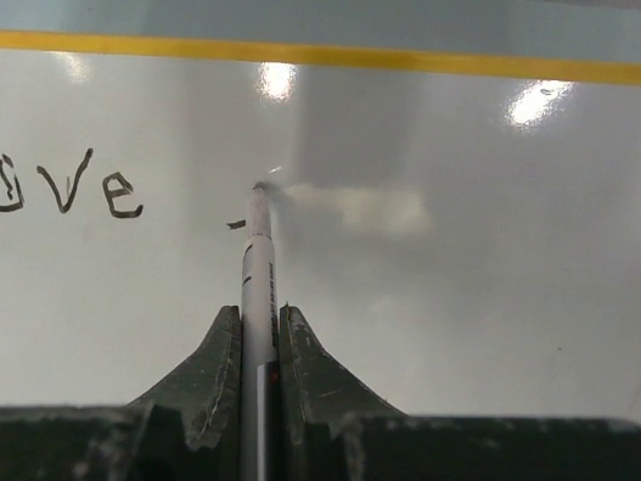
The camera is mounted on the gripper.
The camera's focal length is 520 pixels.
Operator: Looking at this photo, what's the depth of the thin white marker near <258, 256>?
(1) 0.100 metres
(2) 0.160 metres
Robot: (2)
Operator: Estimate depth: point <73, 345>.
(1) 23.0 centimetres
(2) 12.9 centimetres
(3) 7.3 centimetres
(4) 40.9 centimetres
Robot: (1)
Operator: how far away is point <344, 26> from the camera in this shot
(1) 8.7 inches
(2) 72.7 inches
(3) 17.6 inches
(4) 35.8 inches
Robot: (3)
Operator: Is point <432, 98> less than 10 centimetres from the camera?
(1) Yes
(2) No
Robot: (2)
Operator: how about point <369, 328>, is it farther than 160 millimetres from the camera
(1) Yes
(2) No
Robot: (1)
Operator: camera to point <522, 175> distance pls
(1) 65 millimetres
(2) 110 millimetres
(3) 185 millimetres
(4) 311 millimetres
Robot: (3)
